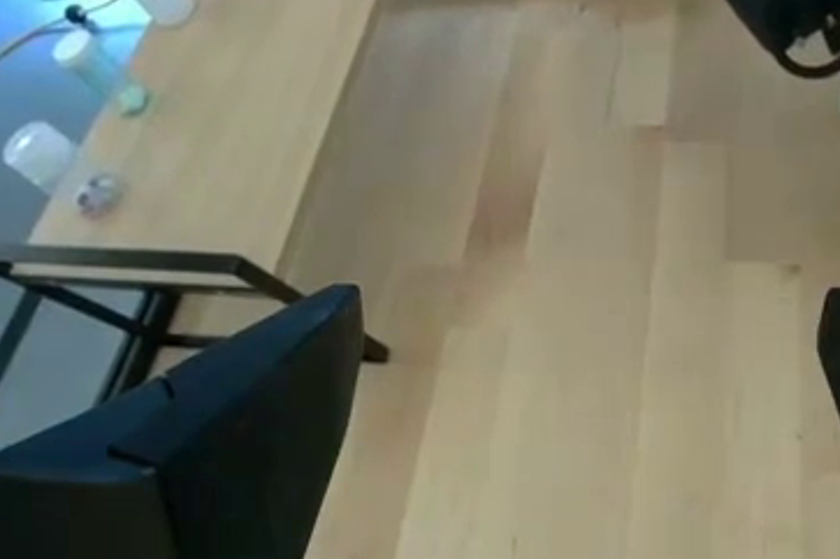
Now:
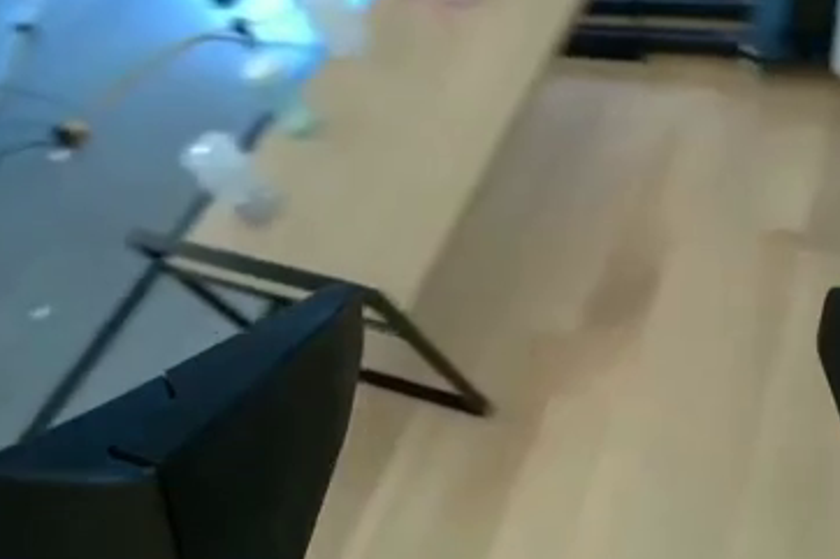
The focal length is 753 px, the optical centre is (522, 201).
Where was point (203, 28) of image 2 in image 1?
[33, 24]
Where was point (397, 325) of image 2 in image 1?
[268, 288]
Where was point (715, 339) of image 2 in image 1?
[596, 243]
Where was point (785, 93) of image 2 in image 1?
out of view
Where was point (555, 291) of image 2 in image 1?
[435, 226]
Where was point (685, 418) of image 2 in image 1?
[579, 324]
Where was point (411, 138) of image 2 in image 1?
[253, 95]
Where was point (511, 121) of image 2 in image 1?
[354, 61]
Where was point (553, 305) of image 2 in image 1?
[435, 240]
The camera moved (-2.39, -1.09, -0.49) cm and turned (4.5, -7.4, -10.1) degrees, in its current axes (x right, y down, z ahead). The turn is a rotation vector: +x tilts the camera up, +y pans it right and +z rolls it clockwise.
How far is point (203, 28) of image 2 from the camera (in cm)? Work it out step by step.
In image 1: (33, 24)
Lens distortion: small
Corrected for the turn = (33, 24) rotated by (-4.5, 7.4, 10.1) degrees = (197, 27)
Shift in x = 197 - 203 = -6 px, too small to triangulate
Estimated depth ≈ 278.2 cm
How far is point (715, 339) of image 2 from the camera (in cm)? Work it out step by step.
In image 1: (596, 243)
Lens distortion: small
Corrected for the turn = (596, 243) rotated by (-4.5, 7.4, 10.1) degrees = (682, 325)
Shift in x = 682 - 715 = -33 px
Pixels from centre = 682 - 522 = 160 px
Depth = (focal length × move right - pixels from centre × move ahead) / shift = (753 × (-2.39) - 160 × (-0.49)) / (-33) = (-1799.67 - (-78.4)) / (-33) = -1721.27 / (-33) = 52.2 cm
